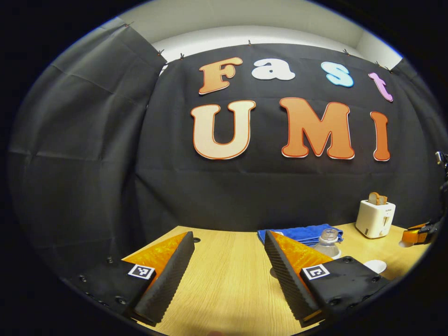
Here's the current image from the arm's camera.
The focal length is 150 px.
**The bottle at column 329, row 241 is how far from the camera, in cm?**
15.3 cm, roughly.

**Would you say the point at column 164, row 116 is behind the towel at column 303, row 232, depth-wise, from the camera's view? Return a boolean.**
True

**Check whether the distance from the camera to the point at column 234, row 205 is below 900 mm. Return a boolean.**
True

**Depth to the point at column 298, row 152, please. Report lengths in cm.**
Depth: 61.5 cm.

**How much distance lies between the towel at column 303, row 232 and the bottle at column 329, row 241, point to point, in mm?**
I get 479 mm.

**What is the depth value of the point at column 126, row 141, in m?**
It's 0.610 m away.

